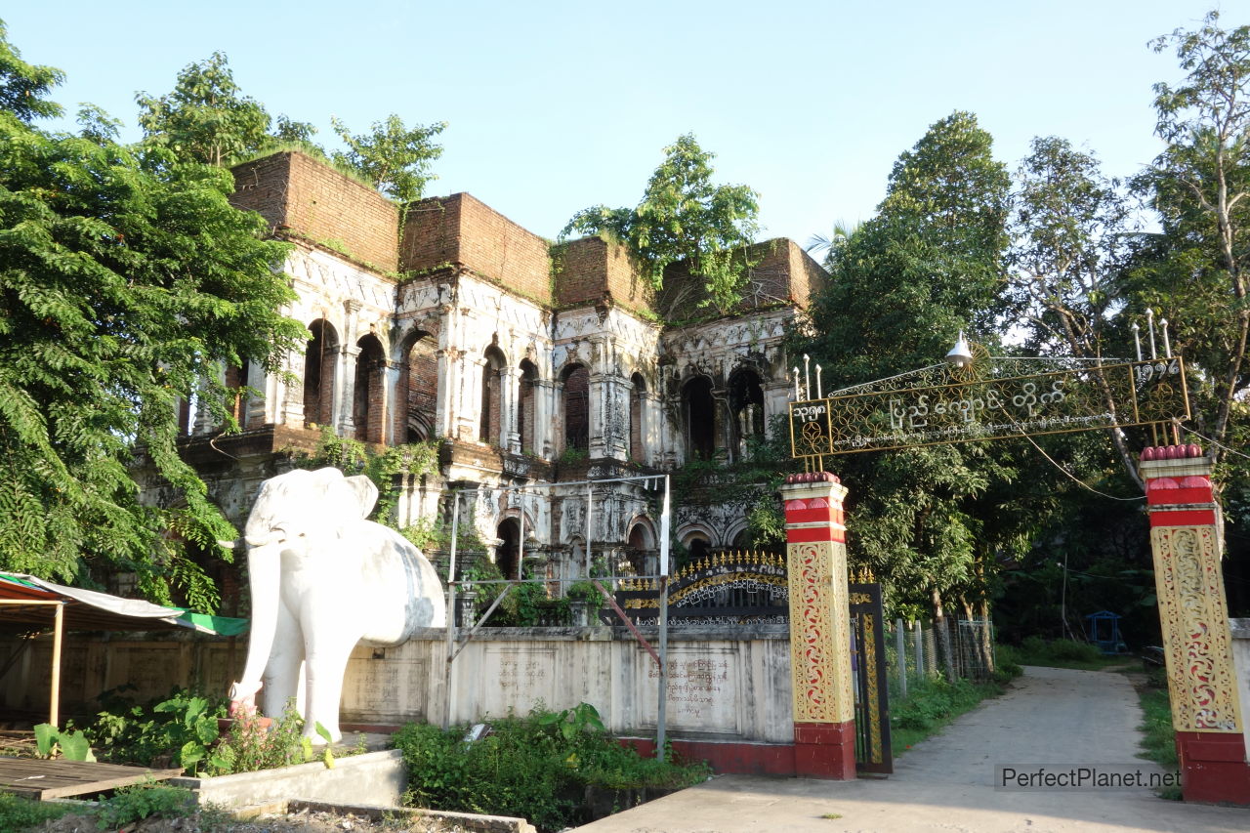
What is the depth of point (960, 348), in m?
8.445
